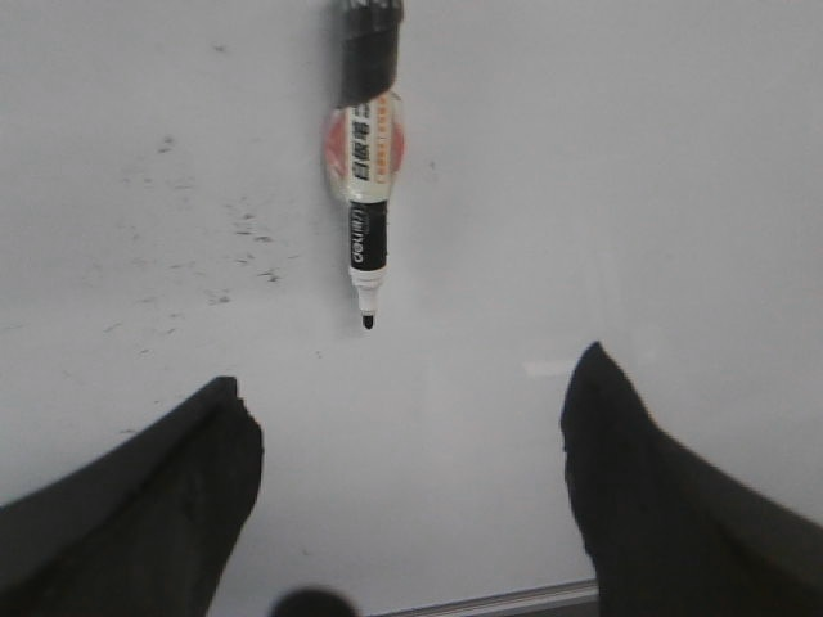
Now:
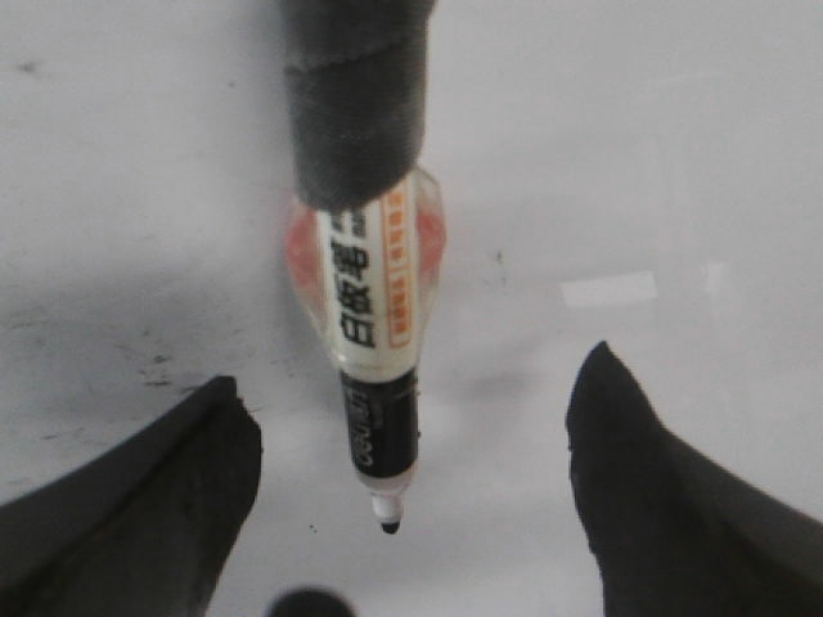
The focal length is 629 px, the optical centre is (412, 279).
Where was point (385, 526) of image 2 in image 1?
[365, 319]
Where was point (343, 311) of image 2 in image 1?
[355, 160]
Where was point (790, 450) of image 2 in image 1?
[608, 315]
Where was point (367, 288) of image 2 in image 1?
[367, 145]
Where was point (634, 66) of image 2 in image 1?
[492, 66]
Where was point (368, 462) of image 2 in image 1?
[360, 259]
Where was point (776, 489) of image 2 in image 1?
[605, 348]
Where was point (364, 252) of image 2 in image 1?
[367, 125]
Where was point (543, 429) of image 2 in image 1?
[459, 286]
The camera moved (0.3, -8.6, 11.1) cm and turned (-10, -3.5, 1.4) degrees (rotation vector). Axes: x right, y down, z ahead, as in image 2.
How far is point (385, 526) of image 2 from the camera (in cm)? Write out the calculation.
Match in image 1: (365, 319)
Lens distortion: small
Corrected for the turn = (365, 319) rotated by (10, 3.5, -1.4) degrees = (403, 210)
Shift in y = 210 − 526 = -316 px
Pixels from centre = 210 − 279 = -69 px
Depth = (focal length × move down − pixels from centre × move ahead) ÷ shift = (629 × (-8.6) − (-69) × 11.1) ÷ (-316) = (-5409.4 − (-765.9)) ÷ (-316) = -4643.5 ÷ (-316) = 14.7 cm
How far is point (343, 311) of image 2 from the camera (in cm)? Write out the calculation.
Match in image 1: (355, 160)
Lens distortion: small
Corrected for the turn = (355, 160) rotated by (10, 3.5, -1.4) degrees = (387, 43)
Shift in y = 43 − 311 = -268 px
Pixels from centre = 43 − 279 = -236 px
Depth = (focal length × move down − pixels from centre × move ahead) ÷ shift = (629 × (-8.6) − (-236) × 11.1) ÷ (-268) = (-5409.4 − (-2619.6)) ÷ (-268) = -2789.8 ÷ (-268) = 10.4 cm
